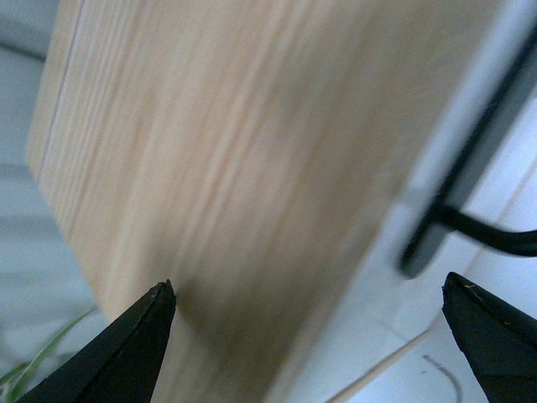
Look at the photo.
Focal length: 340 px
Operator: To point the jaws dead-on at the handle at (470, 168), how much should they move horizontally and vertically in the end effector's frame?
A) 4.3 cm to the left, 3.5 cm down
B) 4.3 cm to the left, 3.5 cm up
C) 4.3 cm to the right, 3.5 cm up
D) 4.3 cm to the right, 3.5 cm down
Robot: C)
